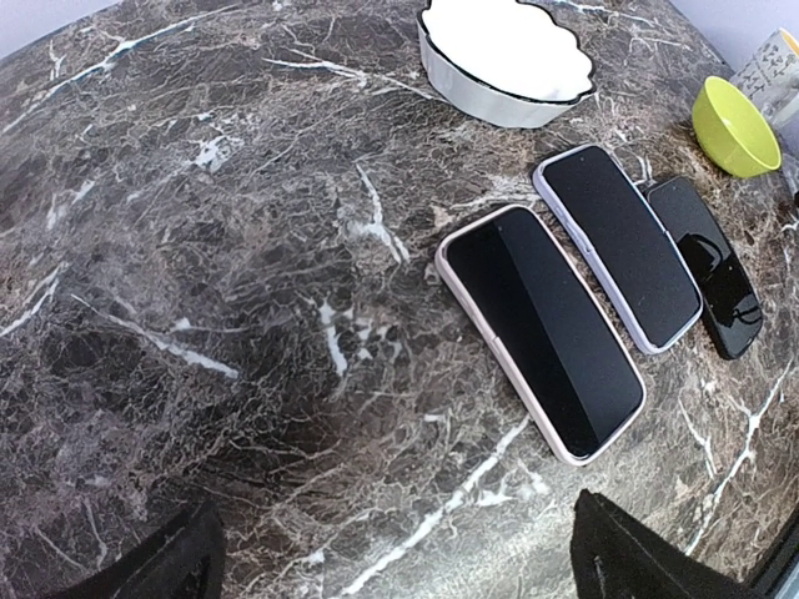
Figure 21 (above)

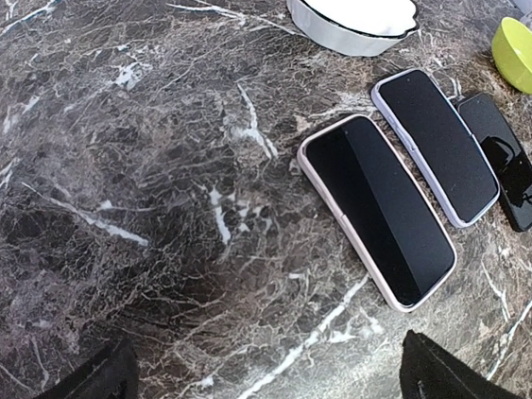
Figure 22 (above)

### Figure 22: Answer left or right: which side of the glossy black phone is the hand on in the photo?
left

